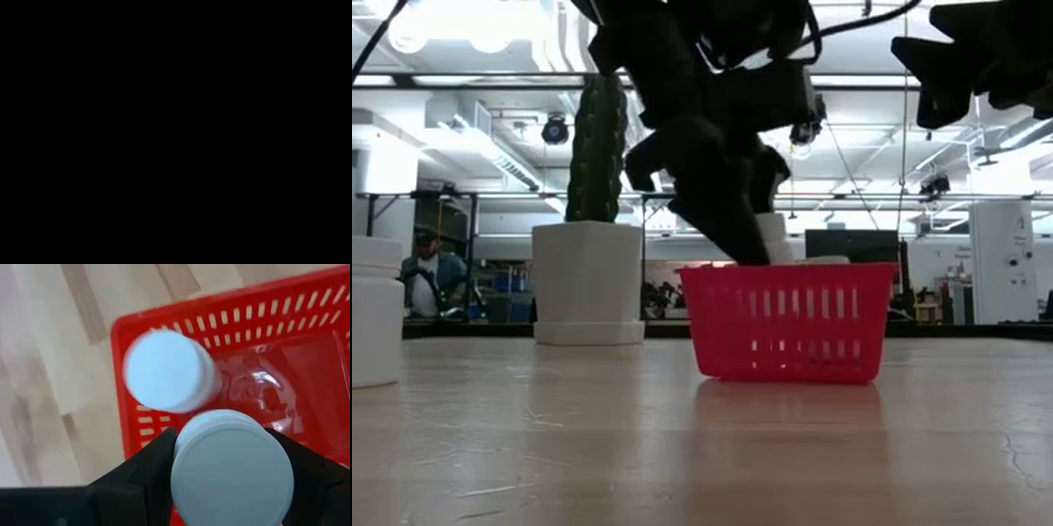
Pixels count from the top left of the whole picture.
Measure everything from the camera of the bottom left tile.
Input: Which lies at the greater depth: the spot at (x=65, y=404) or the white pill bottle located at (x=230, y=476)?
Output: spot at (x=65, y=404)
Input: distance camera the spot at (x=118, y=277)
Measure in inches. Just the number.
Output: 8.0
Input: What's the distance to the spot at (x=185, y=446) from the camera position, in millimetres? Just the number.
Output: 73
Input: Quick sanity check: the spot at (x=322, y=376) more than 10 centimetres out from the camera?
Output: yes
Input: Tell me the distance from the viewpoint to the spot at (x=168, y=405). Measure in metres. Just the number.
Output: 0.101
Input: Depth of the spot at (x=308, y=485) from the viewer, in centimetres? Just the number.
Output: 6.4
